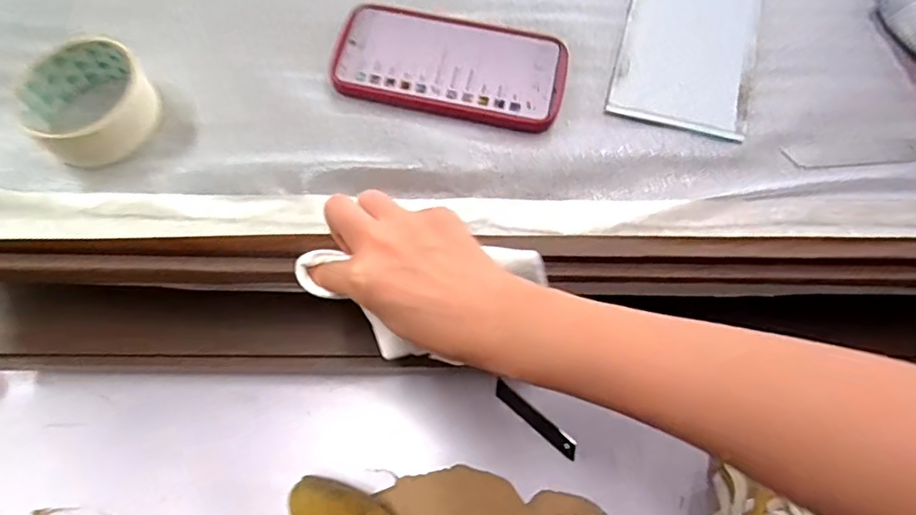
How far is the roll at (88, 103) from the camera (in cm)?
39.8
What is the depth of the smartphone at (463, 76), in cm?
41.5
